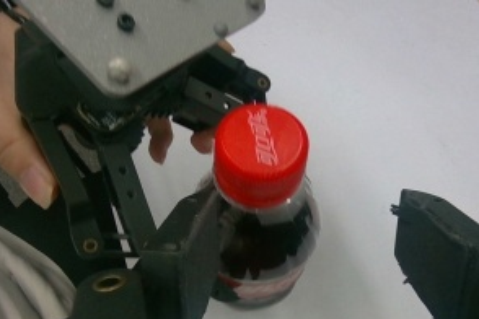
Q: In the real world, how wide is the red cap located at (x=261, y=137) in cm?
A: 2.9 cm
